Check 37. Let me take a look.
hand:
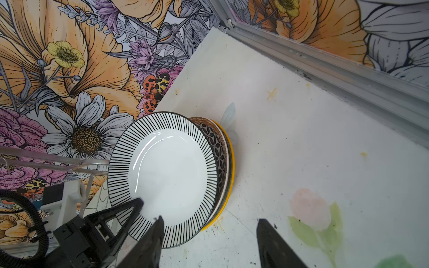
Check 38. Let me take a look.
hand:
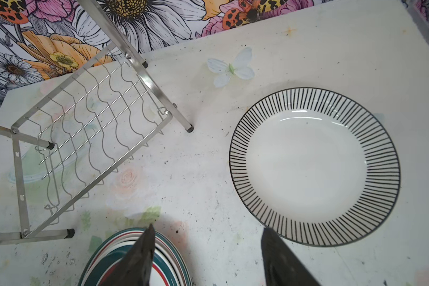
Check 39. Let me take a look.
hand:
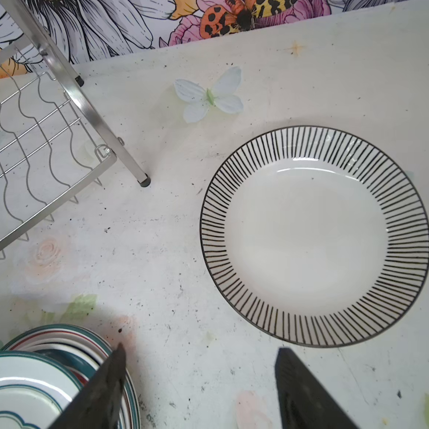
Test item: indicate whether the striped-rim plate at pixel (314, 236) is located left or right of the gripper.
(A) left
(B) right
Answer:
B
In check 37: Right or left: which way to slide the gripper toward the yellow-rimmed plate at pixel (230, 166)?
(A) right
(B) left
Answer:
A
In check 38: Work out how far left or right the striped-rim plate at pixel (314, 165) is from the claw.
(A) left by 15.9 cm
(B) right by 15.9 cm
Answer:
B
